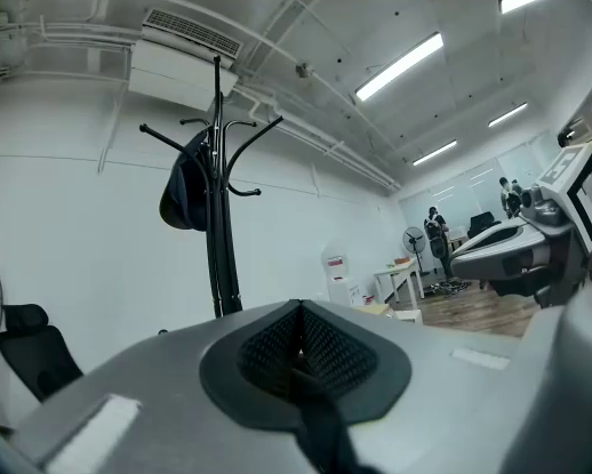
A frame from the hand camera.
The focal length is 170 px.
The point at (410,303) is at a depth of 2.5 m.
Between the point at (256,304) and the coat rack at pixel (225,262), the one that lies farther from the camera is the point at (256,304).
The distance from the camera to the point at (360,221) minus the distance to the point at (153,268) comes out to 2.2 m.
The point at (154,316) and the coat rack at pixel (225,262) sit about 1.1 m from each other.
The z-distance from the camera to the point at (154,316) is 0.9 m.
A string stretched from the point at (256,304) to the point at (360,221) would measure 2.5 m.
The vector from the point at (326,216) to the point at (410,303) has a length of 2.0 m.
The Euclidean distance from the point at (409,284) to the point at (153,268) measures 2.8 m.
